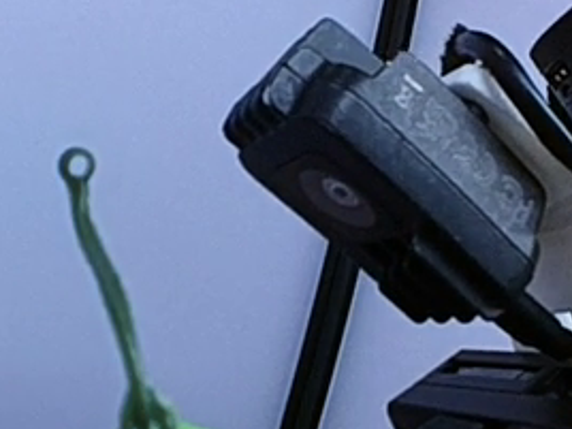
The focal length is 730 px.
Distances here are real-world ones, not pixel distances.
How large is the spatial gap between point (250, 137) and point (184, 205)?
50.6 centimetres

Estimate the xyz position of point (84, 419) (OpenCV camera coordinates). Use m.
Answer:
(-0.160, 0.162, 0.552)

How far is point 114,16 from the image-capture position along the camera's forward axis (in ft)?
1.791

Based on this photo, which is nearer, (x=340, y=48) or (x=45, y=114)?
(x=340, y=48)

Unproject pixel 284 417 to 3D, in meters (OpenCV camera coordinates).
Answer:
(0.001, 0.215, 0.763)

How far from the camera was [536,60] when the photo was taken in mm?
191

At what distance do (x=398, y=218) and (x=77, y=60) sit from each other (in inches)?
17.96

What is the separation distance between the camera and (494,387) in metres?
0.148

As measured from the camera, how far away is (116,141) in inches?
22.03

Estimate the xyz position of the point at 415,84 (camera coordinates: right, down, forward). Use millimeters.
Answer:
(20, -20, 112)

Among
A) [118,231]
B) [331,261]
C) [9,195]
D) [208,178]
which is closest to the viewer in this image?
[9,195]

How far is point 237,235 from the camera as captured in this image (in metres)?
0.679

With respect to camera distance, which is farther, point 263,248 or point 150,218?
point 263,248

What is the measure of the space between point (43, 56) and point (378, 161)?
0.444m

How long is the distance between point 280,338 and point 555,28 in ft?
1.954

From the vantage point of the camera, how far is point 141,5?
1.862 feet

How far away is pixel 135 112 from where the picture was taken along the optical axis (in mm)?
572

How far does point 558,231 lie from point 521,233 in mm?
18

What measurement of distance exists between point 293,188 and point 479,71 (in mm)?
38

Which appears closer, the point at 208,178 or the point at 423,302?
the point at 423,302

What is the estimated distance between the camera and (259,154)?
125 mm

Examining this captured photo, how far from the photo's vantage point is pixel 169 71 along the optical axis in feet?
1.957

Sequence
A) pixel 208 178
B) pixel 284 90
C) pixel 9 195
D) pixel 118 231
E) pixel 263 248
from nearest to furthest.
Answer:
pixel 284 90 < pixel 9 195 < pixel 118 231 < pixel 208 178 < pixel 263 248
